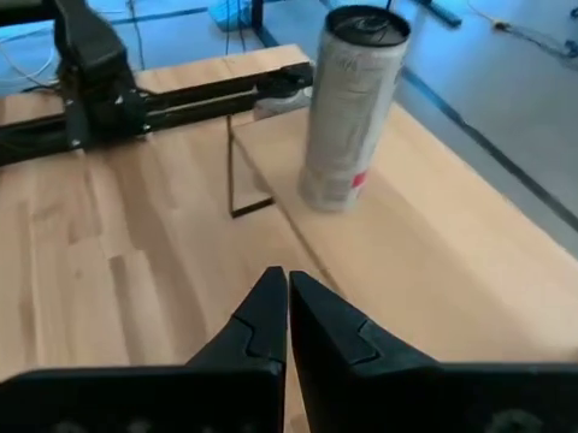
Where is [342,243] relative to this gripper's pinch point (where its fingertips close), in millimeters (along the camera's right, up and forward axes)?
(42, -4, 225)

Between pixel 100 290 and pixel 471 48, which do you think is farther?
pixel 471 48

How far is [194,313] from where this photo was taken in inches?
17.23

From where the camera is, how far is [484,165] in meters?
1.920

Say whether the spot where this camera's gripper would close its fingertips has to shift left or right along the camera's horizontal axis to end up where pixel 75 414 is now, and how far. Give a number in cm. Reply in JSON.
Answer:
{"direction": "left", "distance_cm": 2.2}

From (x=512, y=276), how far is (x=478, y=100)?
2243 millimetres

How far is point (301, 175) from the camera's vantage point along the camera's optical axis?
13.67 inches

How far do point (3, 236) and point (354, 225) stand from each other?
44.6cm

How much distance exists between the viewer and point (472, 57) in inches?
101.17

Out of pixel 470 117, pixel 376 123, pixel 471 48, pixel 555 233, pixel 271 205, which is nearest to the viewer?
pixel 376 123

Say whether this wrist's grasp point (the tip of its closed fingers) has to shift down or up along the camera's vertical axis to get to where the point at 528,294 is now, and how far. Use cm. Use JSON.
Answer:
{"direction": "down", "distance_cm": 4.2}

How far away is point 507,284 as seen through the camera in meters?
0.322

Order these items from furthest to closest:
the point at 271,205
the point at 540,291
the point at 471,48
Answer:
the point at 471,48 → the point at 271,205 → the point at 540,291

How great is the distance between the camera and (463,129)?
2.088m

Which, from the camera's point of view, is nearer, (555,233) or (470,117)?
(555,233)

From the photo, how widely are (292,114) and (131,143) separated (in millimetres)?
303

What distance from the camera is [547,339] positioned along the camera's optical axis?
0.295m

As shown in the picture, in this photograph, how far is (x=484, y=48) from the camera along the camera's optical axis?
265.7 cm

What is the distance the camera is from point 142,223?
510 millimetres

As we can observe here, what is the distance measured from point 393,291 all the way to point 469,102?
7.386ft

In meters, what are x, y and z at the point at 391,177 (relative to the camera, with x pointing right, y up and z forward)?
(0.100, 0.038, 0.390)

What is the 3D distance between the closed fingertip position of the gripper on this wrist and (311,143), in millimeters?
216

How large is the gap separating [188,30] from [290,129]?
96.20 inches

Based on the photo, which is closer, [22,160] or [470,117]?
[22,160]

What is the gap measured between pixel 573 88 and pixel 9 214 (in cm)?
290.0

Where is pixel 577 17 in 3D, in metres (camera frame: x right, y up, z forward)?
(2.090, 1.453, 2.989)

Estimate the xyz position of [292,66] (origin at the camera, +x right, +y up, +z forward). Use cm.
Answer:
(0.5, 29.4, 76.6)
